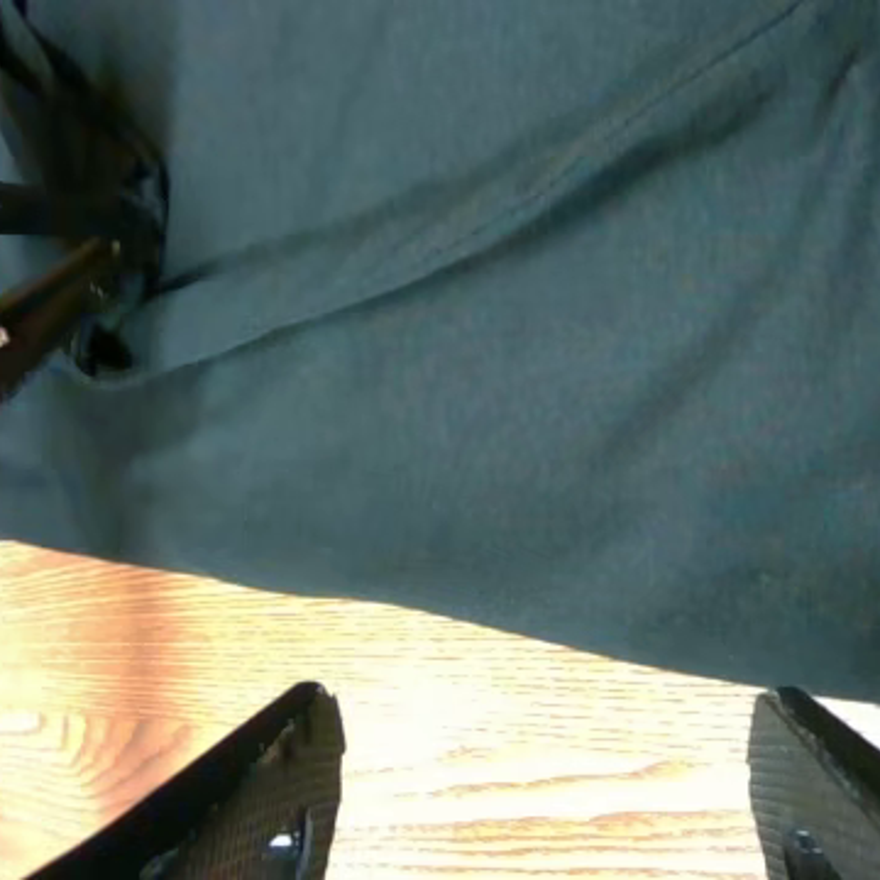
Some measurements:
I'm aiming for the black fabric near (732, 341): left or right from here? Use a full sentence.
To reach the black fabric near (732, 341), the hand has to go right.
